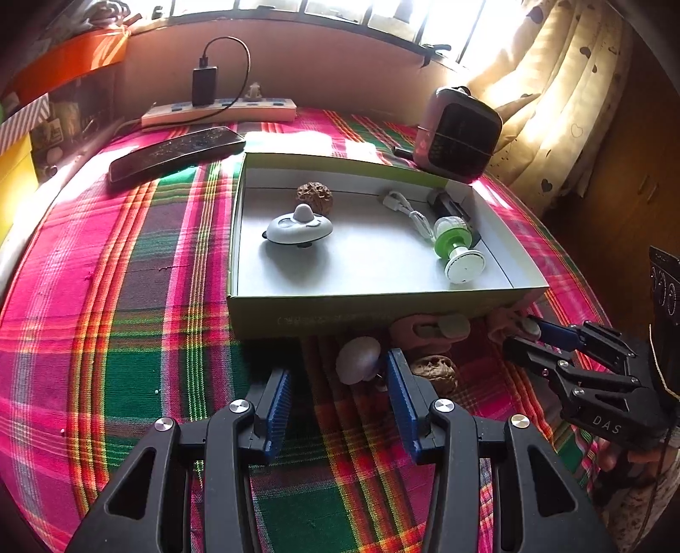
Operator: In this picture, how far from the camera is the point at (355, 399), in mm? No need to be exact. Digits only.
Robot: 124
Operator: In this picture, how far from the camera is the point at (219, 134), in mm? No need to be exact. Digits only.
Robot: 252
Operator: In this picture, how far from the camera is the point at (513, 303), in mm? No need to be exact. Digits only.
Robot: 170
